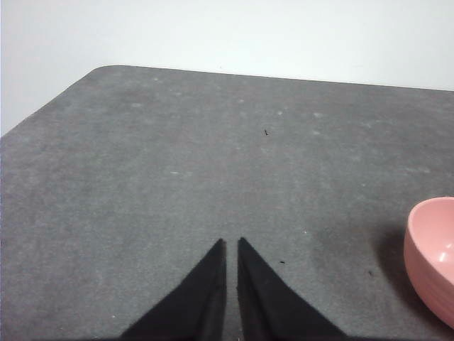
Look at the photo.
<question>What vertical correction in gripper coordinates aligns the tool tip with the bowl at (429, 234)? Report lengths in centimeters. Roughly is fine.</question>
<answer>7 down</answer>
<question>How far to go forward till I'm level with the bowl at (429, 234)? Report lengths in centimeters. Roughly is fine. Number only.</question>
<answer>12</answer>
